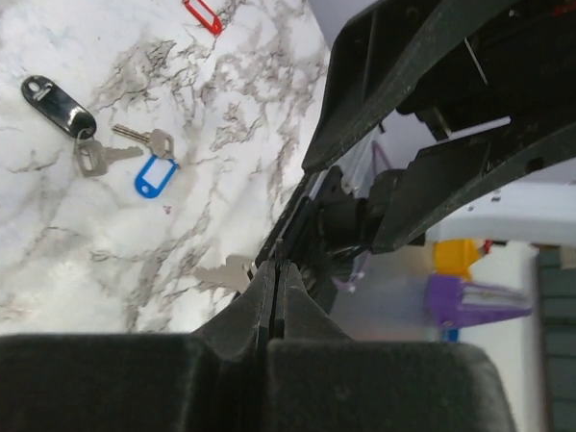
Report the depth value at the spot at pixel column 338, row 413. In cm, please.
2.9 cm
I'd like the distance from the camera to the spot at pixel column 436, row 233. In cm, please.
41.4 cm
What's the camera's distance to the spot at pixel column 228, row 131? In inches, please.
15.3 in
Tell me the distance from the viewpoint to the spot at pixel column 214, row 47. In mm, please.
387 mm
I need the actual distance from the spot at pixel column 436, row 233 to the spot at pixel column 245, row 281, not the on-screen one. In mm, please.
216 mm
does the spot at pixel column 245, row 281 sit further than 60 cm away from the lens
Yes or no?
no
